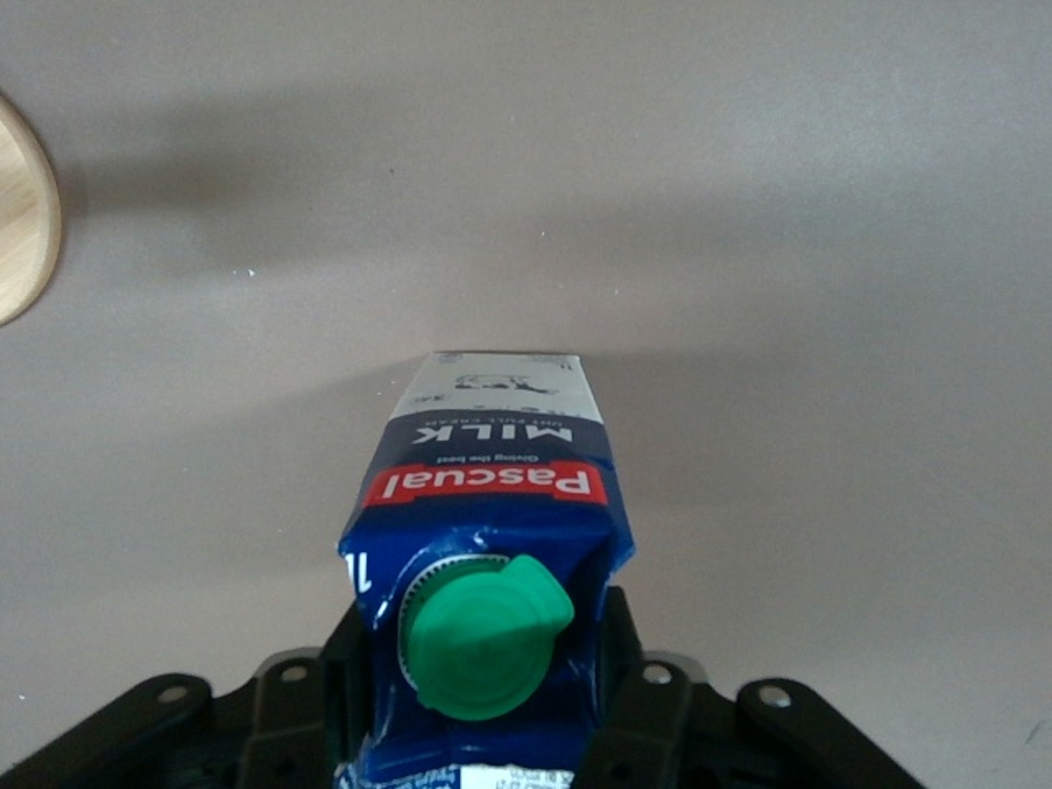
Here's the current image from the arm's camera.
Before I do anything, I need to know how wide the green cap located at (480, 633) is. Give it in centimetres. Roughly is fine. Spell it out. three centimetres
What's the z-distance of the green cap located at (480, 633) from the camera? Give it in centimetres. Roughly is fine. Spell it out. twelve centimetres
